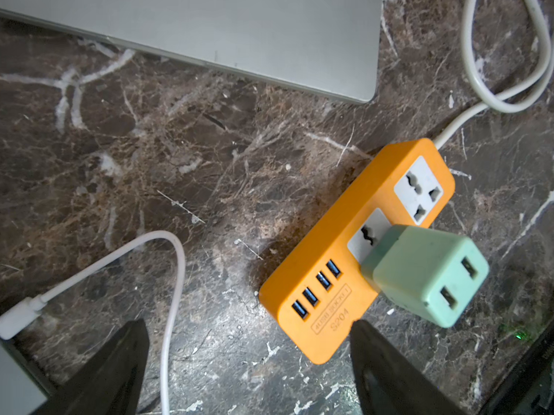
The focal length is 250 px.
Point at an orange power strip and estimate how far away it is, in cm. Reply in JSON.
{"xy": [316, 294], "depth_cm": 15.0}
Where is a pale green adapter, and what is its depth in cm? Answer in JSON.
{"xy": [427, 266], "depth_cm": 12.5}
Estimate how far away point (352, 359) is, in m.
0.10
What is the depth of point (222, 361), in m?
0.17
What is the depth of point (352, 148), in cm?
19.3
